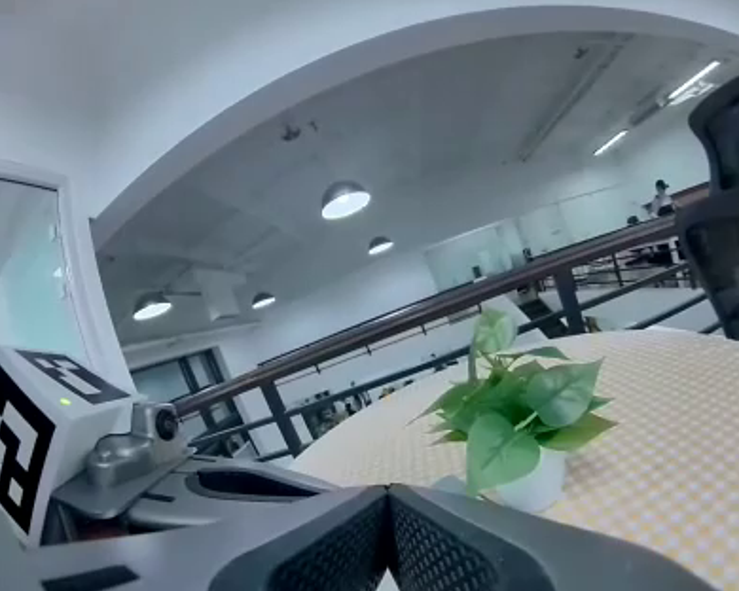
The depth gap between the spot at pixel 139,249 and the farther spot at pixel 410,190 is 138 centimetres.
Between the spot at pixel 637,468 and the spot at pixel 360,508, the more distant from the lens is the spot at pixel 637,468.
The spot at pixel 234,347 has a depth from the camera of 540 centimetres.
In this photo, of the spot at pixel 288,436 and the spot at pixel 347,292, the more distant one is the spot at pixel 347,292.
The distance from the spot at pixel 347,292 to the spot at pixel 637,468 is 506 centimetres.
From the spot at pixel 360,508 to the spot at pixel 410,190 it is 514 centimetres.
